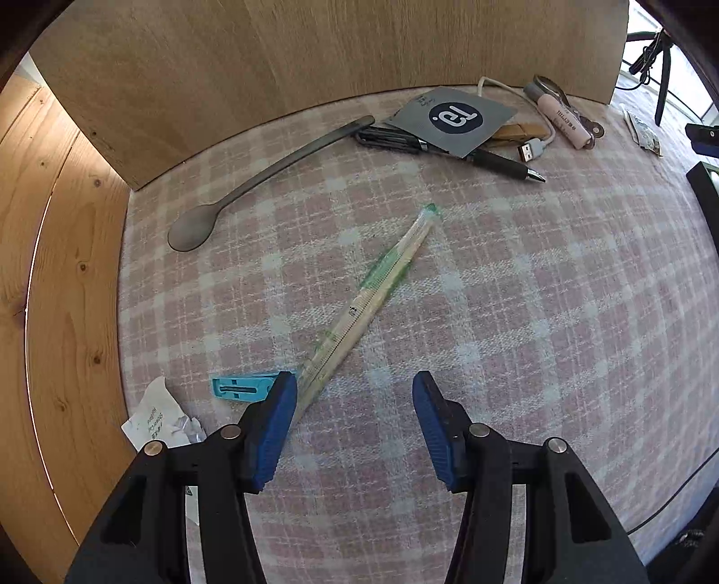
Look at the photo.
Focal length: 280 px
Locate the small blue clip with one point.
(243, 387)
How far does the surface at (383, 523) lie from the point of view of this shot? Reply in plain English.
The range from the camera to the surface at (383, 523) is 11.8 cm.
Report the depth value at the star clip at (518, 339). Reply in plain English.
I don't see a star clip.
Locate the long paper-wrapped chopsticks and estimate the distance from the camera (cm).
(368, 299), 13.4 cm
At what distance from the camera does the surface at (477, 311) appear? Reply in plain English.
Looking through the camera, the surface at (477, 311) is about 12.7 cm away.
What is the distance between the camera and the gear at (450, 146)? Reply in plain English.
This image doesn't seem to have a gear in it.
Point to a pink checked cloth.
(516, 315)
